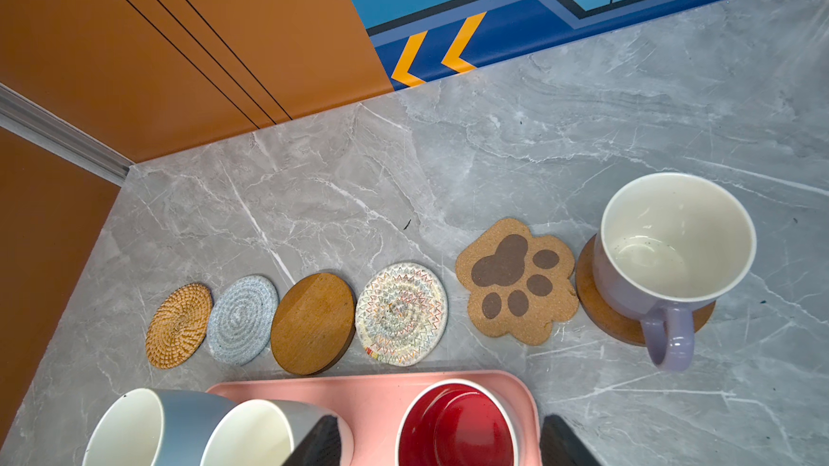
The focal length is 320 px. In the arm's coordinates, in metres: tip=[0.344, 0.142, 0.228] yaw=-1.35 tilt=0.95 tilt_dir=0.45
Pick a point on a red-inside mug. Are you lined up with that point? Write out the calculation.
Red-inside mug: pixel (457, 441)
Where the gripper would land if lowered straight down: (502, 420)
Gap right in the image ≈ -0.051 m
Gap up in the image ≈ -0.017 m
Image right, in the arm's axes = (cos(yaw), sin(yaw)) = (cos(-1.35), sin(-1.35)) = (0.219, -0.976)
Image up, in the arm's axes = (-sin(yaw), cos(yaw)) = (0.976, 0.219)
Move = gap right * image right + gap up * image up = -0.051 * (0.219, -0.976) + (-0.017) * (0.976, 0.219) = (-0.028, 0.046) m
New position = tip + move = (0.344, 0.142) + (-0.028, 0.046) = (0.316, 0.188) m
Length of the move = sqrt((-0.028)^2 + 0.046^2) = 0.054 m
Lined up (within 0.02 m)? 0.054 >= 0.02, so no
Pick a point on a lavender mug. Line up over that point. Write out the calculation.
Lavender mug: pixel (675, 241)
Where the gripper would land if lowered straight down: (502, 420)
Gap right in the image ≈ 0.150 m
Gap up in the image ≈ 0.126 m
Image right, in the arm's axes = (cos(yaw), sin(yaw)) = (cos(-1.35), sin(-1.35)) = (0.219, -0.976)
Image up, in the arm's axes = (-sin(yaw), cos(yaw)) = (0.976, 0.219)
Move = gap right * image right + gap up * image up = 0.150 * (0.219, -0.976) + 0.126 * (0.976, 0.219) = (0.156, -0.119) m
New position = tip + move = (0.344, 0.142) + (0.156, -0.119) = (0.500, 0.023) m
Length of the move = sqrt(0.156^2 + (-0.119)^2) = 0.196 m
Lined up before moving (within 0.02 m)? 0.196 >= 0.02, so no
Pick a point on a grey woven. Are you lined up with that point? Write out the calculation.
Grey woven: pixel (242, 316)
Where the gripper would land if lowered straight down: (502, 420)
Gap right in the image ≈ -0.328 m
Gap up in the image ≈ 0.108 m
Image right, in the arm's axes = (cos(yaw), sin(yaw)) = (cos(-1.35), sin(-1.35)) = (0.219, -0.976)
Image up, in the arm's axes = (-sin(yaw), cos(yaw)) = (0.976, 0.219)
Move = gap right * image right + gap up * image up = -0.328 * (0.219, -0.976) + 0.108 * (0.976, 0.219) = (0.034, 0.344) m
New position = tip + move = (0.344, 0.142) + (0.034, 0.344) = (0.378, 0.486) m
Length of the move = sqrt(0.034^2 + 0.344^2) = 0.346 m
Lined up (within 0.02 m)? 0.346 >= 0.02, so no
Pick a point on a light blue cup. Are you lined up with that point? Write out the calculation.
Light blue cup: pixel (131, 444)
Where the gripper would land if lowered straight down: (502, 420)
Gap right in the image ≈ -0.337 m
Gap up in the image ≈ -0.020 m
Image right, in the arm's axes = (cos(yaw), sin(yaw)) = (cos(-1.35), sin(-1.35)) = (0.219, -0.976)
Image up, in the arm's axes = (-sin(yaw), cos(yaw)) = (0.976, 0.219)
Move = gap right * image right + gap up * image up = -0.337 * (0.219, -0.976) + (-0.020) * (0.976, 0.219) = (-0.093, 0.325) m
New position = tip + move = (0.344, 0.142) + (-0.093, 0.325) = (0.251, 0.467) m
Length of the move = sqrt((-0.093)^2 + 0.325^2) = 0.338 m
Lined up (within 0.02 m)? 0.338 >= 0.02, so no
